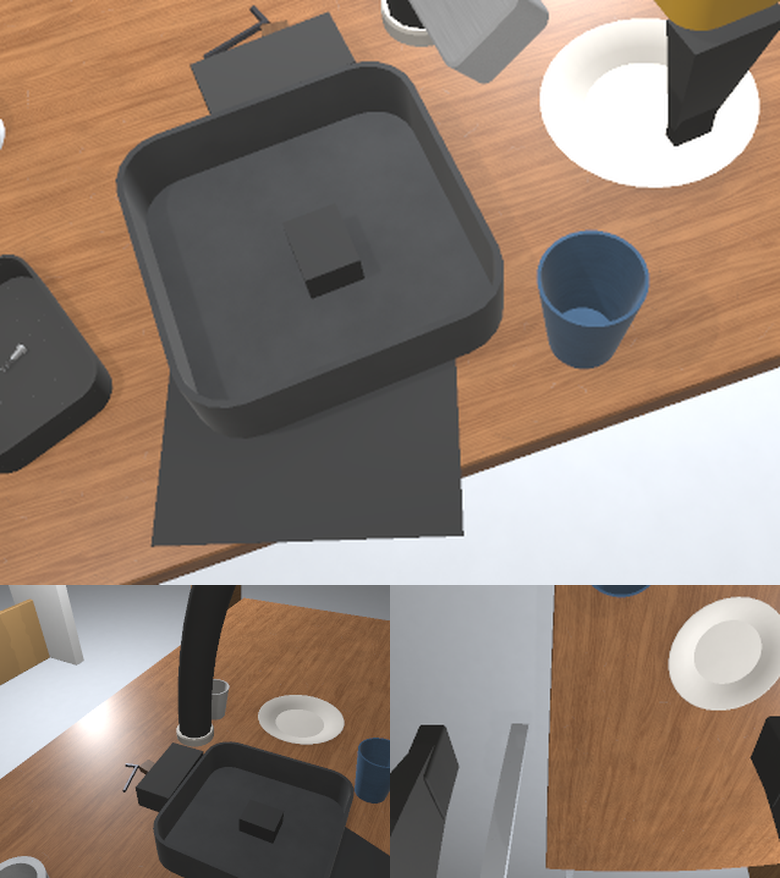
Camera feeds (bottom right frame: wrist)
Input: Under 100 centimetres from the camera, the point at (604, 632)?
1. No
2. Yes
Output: 2. Yes
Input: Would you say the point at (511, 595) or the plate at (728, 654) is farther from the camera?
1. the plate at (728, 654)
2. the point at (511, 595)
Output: 2. the point at (511, 595)
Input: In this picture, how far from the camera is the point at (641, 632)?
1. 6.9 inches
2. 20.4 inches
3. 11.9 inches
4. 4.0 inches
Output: 2. 20.4 inches
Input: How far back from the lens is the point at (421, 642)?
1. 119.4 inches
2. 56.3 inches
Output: 2. 56.3 inches
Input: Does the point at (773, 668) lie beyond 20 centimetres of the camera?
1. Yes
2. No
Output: 1. Yes
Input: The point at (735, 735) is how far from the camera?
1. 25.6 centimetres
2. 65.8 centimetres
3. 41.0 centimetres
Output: 2. 65.8 centimetres
